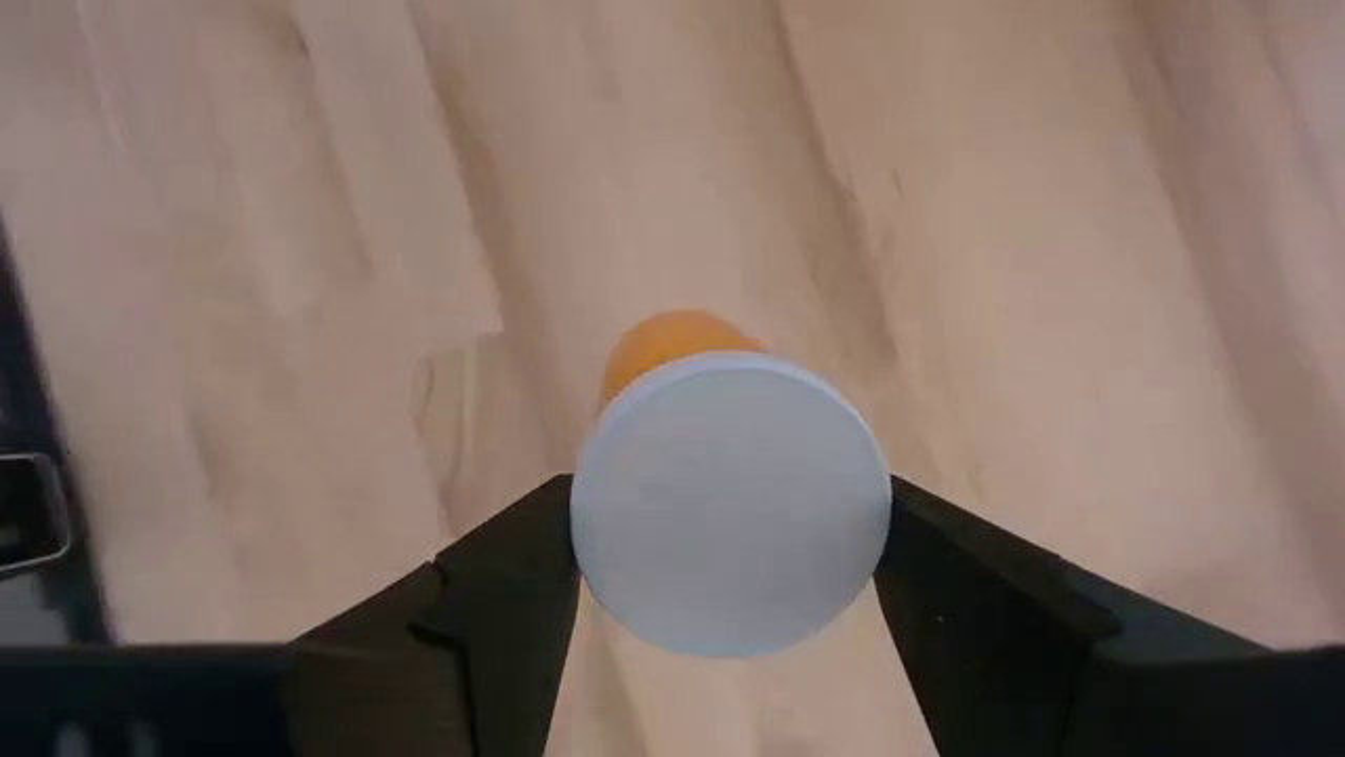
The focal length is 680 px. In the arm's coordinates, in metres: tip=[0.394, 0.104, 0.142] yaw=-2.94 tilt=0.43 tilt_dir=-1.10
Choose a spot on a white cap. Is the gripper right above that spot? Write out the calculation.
White cap: pixel (732, 505)
Going straight down, the gripper lands at: (733, 494)
Gap right in the image: about 0.000 m
Gap up in the image: about 0.001 m
Image right, in the arm's axes = (cos(yaw), sin(yaw)) = (cos(-2.94), sin(-2.94)) = (-0.980, -0.200)
Image up, in the arm's axes = (-sin(yaw), cos(yaw)) = (0.200, -0.980)
Move = gap right * image right + gap up * image up = 0.000 * (-0.980, -0.200) + 0.001 * (0.200, -0.980) = (0.000, -0.001) m
Target = tip + move = (0.394, 0.104) + (0.000, -0.001) = (0.394, 0.103) m
Length of the move = sqrt(0.000^2 + (-0.001)^2) = 0.001 m
Lined up (within 0.02 m)? 0.001 < 0.02, so yes
